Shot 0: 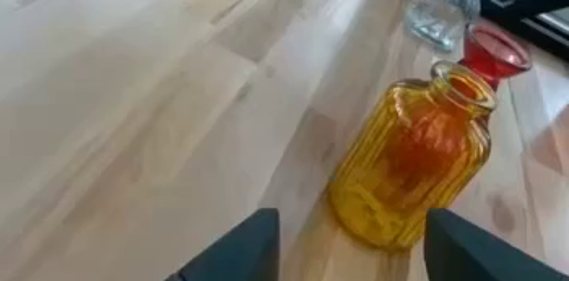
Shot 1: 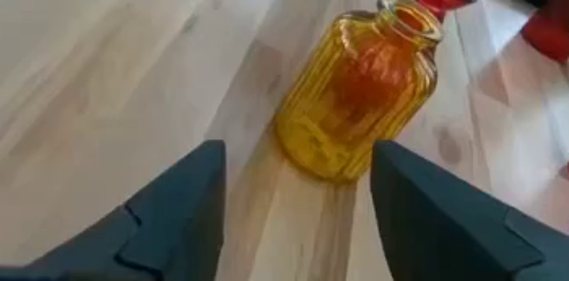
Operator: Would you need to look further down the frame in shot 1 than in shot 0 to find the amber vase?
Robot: no
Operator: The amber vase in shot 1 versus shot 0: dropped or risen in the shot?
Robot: risen
